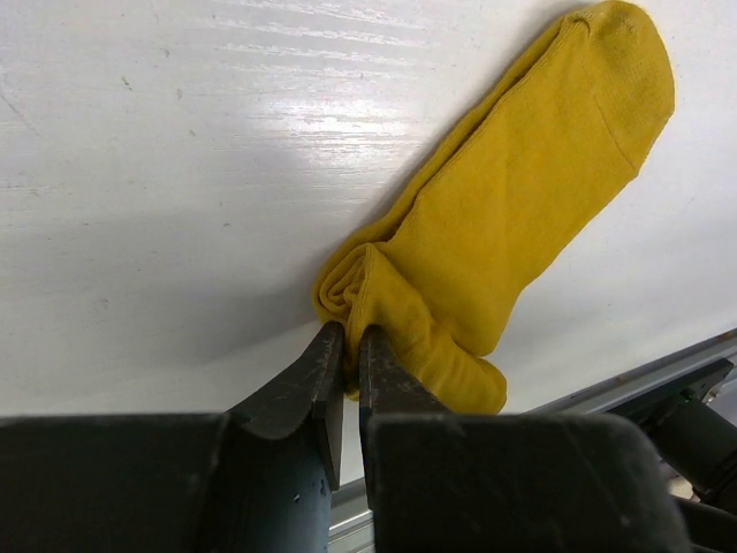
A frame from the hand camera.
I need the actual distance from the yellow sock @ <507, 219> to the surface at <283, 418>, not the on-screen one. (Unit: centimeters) approx. 11.9 centimeters
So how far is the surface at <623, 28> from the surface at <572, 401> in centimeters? approx. 24.6 centimeters
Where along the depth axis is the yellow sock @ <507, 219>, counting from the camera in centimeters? approx. 16.3 centimeters
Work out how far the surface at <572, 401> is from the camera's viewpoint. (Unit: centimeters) approx. 31.2 centimeters
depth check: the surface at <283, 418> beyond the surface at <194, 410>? nope
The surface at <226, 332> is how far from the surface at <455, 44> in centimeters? approx. 11.0 centimeters
